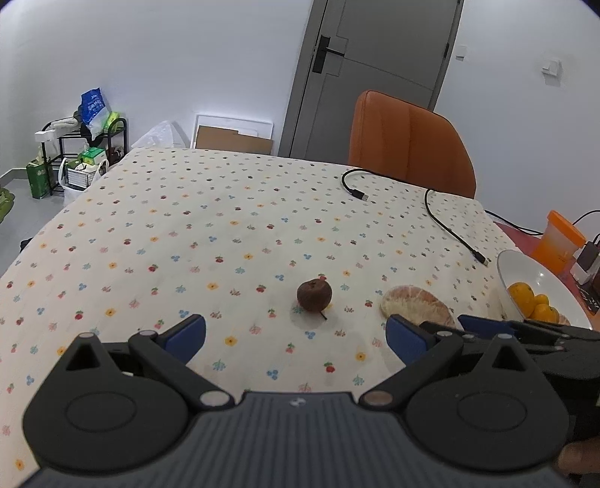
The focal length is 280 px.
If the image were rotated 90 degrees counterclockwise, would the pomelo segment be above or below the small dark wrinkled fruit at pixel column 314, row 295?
above
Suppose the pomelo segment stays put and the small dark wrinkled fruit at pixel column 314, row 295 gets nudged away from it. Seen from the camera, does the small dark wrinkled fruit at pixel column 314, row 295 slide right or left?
left
